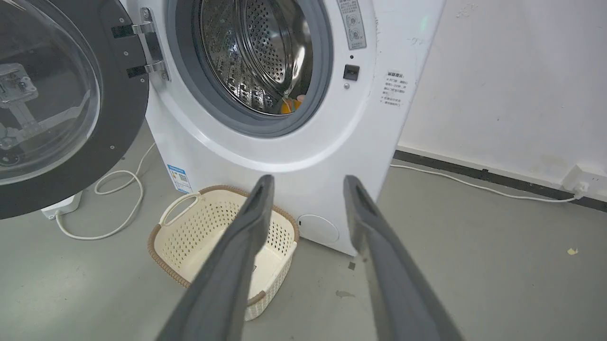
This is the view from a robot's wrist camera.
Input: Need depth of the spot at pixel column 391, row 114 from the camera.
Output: Depth: 35.2 cm.
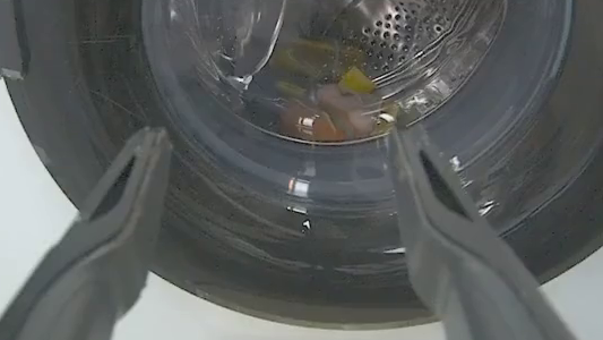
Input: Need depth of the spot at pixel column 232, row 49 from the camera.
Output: Depth: 43.7 cm.
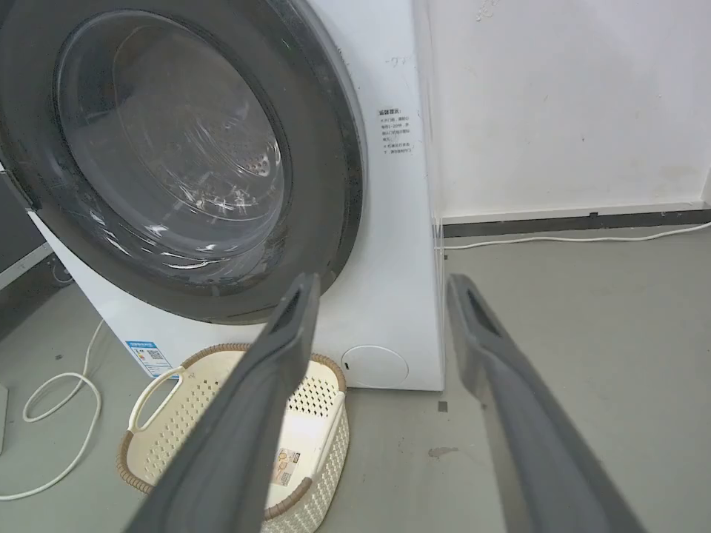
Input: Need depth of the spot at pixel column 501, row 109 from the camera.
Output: Depth: 82.1 cm.
